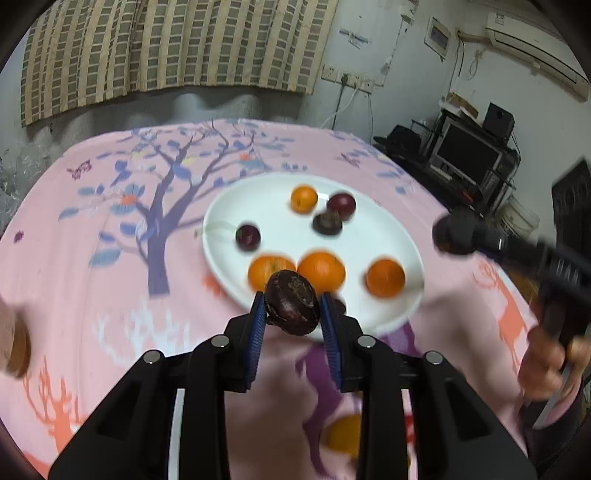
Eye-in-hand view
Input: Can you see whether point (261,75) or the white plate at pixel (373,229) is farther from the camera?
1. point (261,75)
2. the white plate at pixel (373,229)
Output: 1.
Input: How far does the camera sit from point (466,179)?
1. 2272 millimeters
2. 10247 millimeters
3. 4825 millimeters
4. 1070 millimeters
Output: 4.
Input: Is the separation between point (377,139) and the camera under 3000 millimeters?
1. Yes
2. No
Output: 1.
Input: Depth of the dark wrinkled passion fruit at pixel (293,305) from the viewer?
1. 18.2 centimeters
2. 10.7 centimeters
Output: 2.
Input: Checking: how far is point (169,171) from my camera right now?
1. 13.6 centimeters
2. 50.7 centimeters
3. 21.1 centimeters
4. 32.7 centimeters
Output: 4.
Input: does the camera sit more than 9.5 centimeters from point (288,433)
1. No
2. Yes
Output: 2.
